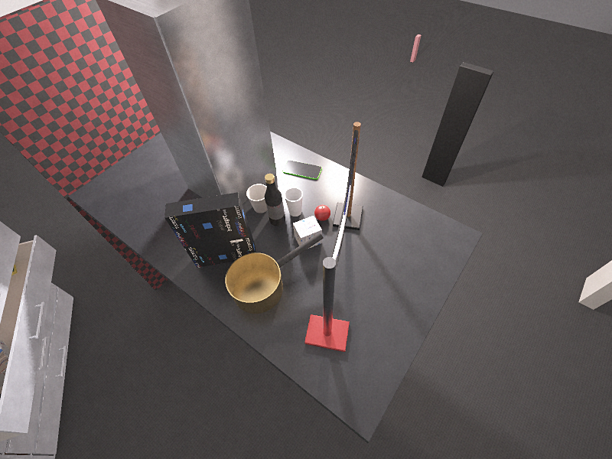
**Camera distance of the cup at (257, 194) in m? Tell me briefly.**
1.283 m from the camera.

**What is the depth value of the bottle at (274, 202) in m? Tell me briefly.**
About 1.132 m.

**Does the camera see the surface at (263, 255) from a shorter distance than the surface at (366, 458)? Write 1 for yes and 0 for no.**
1

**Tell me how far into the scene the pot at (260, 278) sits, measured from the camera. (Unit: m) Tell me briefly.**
Maybe 1.119 m.

